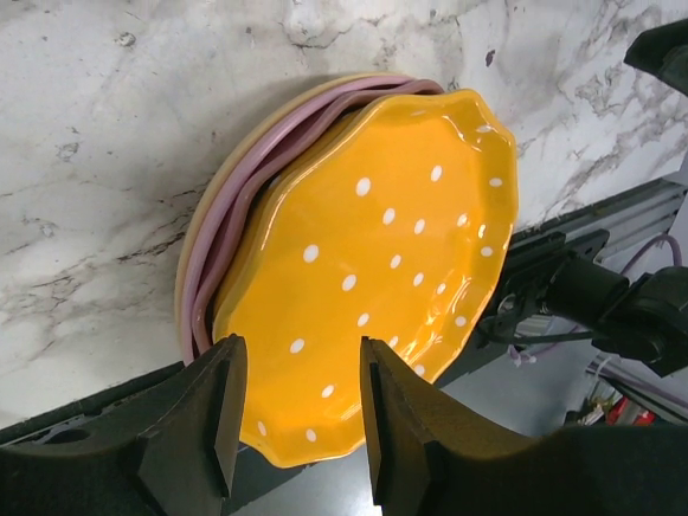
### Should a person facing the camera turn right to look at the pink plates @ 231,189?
Yes

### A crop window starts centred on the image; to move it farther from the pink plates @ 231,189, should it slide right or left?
Right

